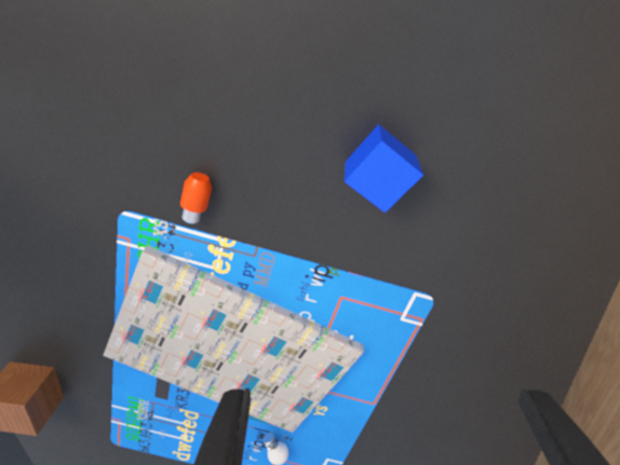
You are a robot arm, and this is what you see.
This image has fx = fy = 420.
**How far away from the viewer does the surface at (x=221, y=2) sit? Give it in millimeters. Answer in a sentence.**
The surface at (x=221, y=2) appears at a camera distance of 263 millimeters.

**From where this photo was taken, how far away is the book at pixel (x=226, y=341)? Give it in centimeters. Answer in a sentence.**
The range from the camera to the book at pixel (x=226, y=341) is 40.1 centimeters.

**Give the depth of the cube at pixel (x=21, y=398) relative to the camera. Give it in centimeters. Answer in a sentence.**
Looking through the camera, the cube at pixel (x=21, y=398) is about 42.4 centimeters away.

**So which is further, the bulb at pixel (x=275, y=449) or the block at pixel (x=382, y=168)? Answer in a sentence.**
Between the block at pixel (x=382, y=168) and the bulb at pixel (x=275, y=449), the one that lies farther from the camera is the bulb.

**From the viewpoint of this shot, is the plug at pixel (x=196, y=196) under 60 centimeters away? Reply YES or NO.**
YES

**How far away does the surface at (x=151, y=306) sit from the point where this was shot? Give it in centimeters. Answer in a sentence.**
From the viewpoint of this photo, the surface at (x=151, y=306) is 38.7 centimeters away.

